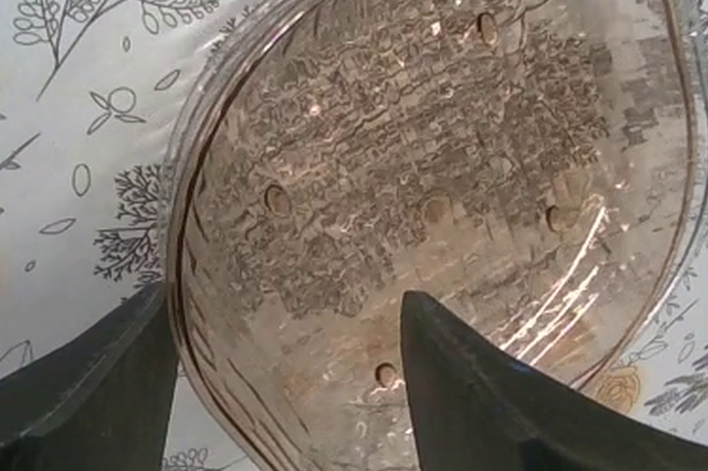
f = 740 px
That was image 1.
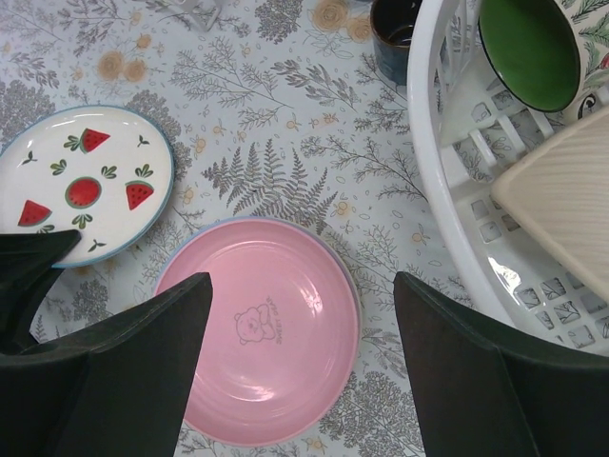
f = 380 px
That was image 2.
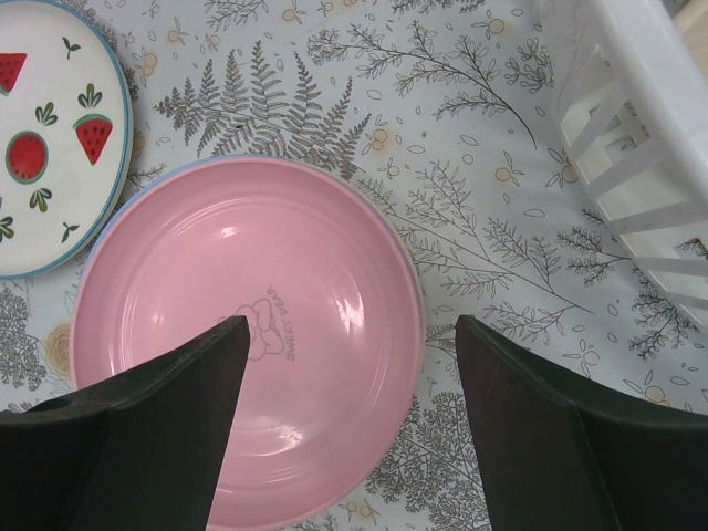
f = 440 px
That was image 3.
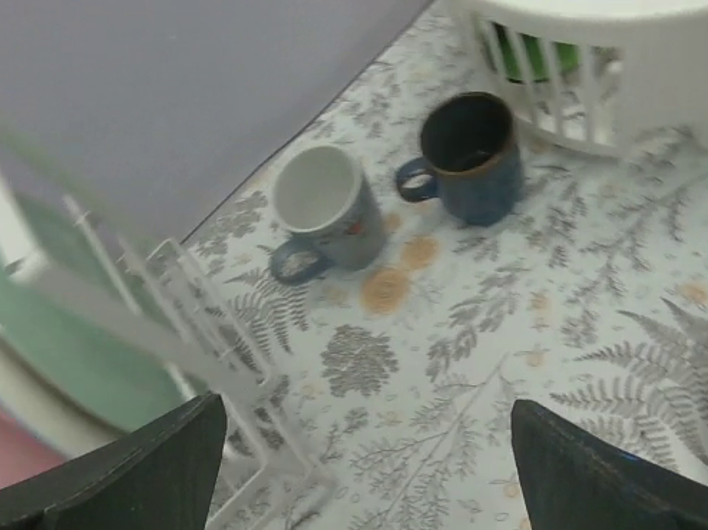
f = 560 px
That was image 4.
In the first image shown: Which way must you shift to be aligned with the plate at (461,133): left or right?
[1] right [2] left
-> 1
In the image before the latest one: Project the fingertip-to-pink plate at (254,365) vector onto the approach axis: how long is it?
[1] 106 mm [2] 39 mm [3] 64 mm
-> 2
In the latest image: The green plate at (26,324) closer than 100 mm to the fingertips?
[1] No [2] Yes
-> 1
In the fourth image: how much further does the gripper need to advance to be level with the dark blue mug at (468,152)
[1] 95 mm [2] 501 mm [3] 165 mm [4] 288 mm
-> 4
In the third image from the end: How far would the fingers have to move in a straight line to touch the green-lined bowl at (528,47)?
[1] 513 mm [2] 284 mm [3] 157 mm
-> 2
